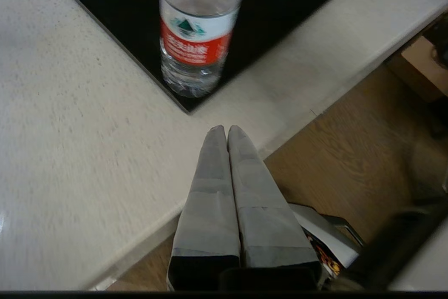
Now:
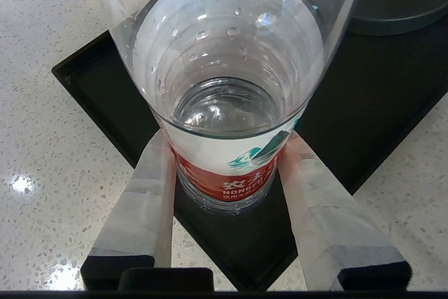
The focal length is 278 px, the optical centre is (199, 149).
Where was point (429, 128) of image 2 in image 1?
[292, 55]
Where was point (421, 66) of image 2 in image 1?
[295, 20]
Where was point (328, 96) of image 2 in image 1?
[242, 29]
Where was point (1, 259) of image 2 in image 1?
[17, 105]
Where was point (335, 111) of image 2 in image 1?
[245, 38]
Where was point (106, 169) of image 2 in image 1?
[95, 55]
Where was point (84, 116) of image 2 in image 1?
[74, 18]
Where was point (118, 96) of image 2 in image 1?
[102, 7]
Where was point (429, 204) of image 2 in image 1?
[284, 91]
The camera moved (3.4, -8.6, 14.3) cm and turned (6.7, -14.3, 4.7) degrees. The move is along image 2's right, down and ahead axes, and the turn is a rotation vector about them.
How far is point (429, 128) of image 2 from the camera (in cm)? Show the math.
Same point in image 1: (292, 55)
Lens distortion: small
Without the rotation = (292, 55) rotated by (-6.7, 14.3, -4.7) degrees = (365, 70)
Disparity in x = 365 - 429 = -64 px
Pixels from centre = 365 - 199 = 166 px
Depth = (focal length · move right - pixels from centre · move ahead) / disparity = (278 · 3.4 - 166 · 14.3) / (-64) = (945.2 - 2373.8) / (-64) = -1428.6 / (-64) = 22.3 cm
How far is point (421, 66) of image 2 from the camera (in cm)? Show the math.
Same point in image 1: (295, 20)
Lens distortion: small
Without the rotation = (295, 20) rotated by (-6.7, 14.3, -4.7) degrees = (363, 34)
Disparity in x = 363 - 421 = -58 px
Pixels from centre = 363 - 199 = 164 px
Depth = (focal length · move right - pixels from centre · move ahead) / disparity = (278 · 3.4 - 164 · 14.3) / (-58) = (945.2 - 2345.2) / (-58) = -1400 / (-58) = 24.1 cm
